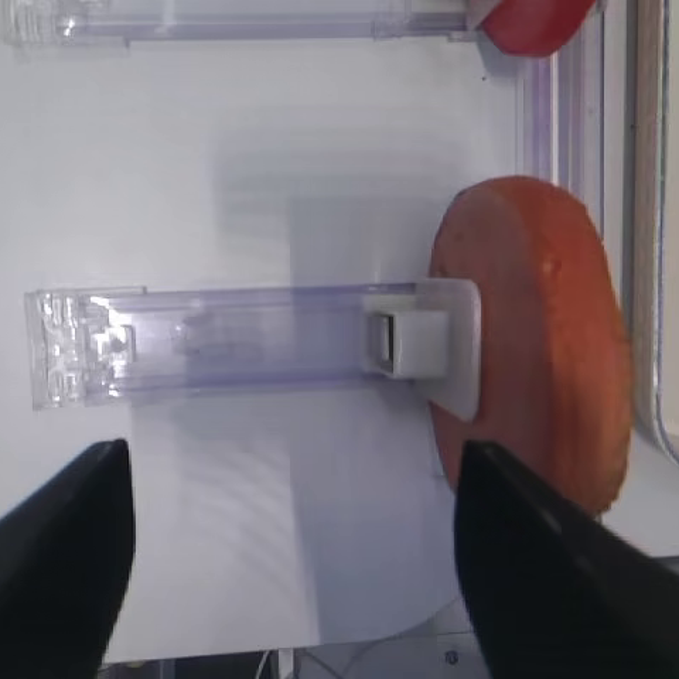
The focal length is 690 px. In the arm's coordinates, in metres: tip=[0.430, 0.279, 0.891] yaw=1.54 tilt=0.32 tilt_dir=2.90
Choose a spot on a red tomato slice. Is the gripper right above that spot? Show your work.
Red tomato slice: pixel (524, 27)
Spot straight below the gripper: (267, 371)
Error right in the image ~ 0.068 m
Error up in the image ~ 0.099 m
Image right, in the arm's axes = (cos(yaw), sin(yaw)) = (cos(1.54), sin(1.54)) = (0.031, 1.000)
Image up, in the arm's axes = (-sin(yaw), cos(yaw)) = (-1.000, 0.031)
Move = error right * image right + error up * image up = 0.068 * (0.031, 1.000) + 0.099 * (-1.000, 0.031) = (-0.097, 0.071) m
New position = tip + move = (0.430, 0.279) + (-0.097, 0.071) = (0.333, 0.350) m
Length of the move = sqrt((-0.097)**2 + 0.071**2) = 0.120 m
Lined up (within 0.02 m)? 0.120 >= 0.02, so no
